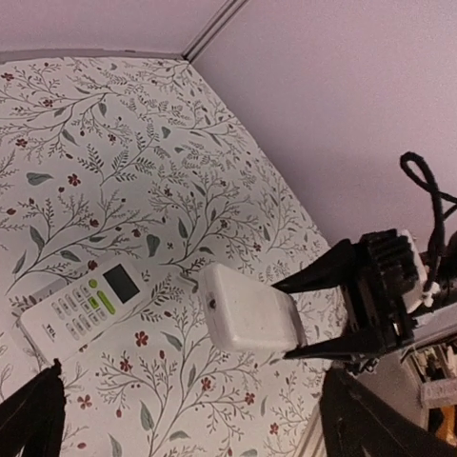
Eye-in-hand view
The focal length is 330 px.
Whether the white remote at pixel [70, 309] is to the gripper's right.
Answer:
no
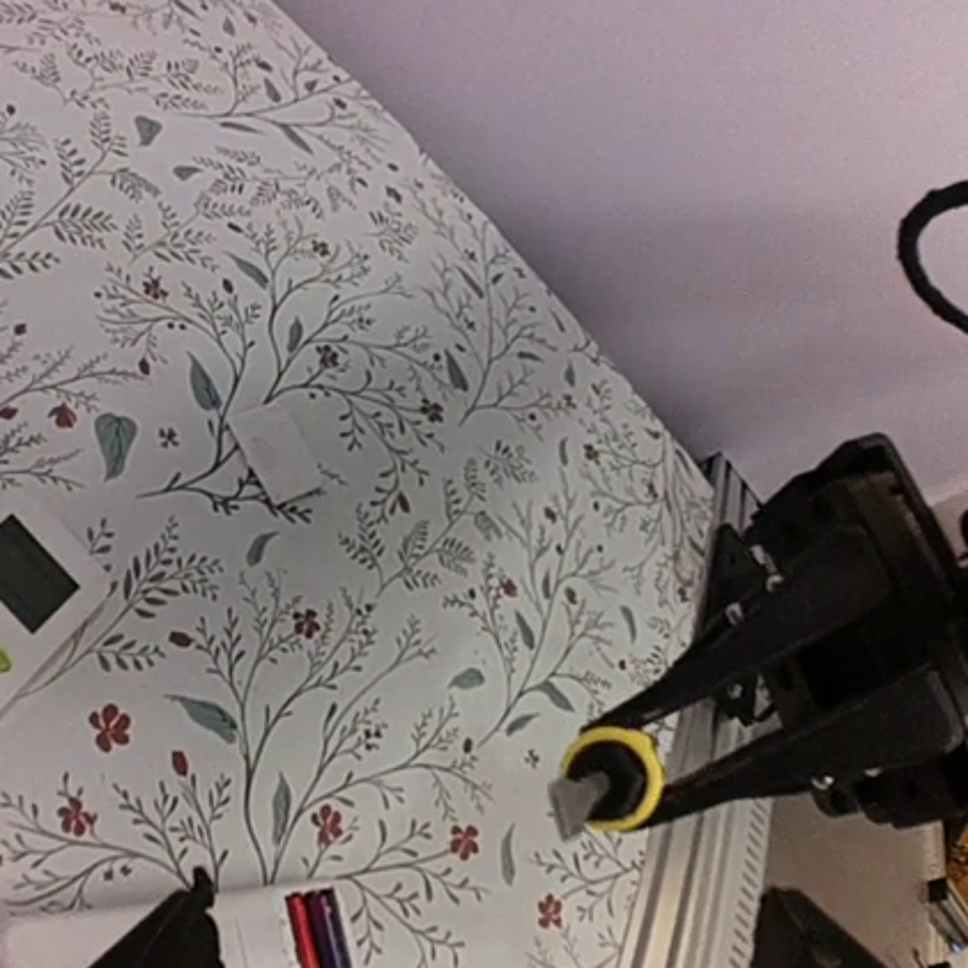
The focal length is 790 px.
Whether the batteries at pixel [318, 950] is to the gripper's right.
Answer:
no
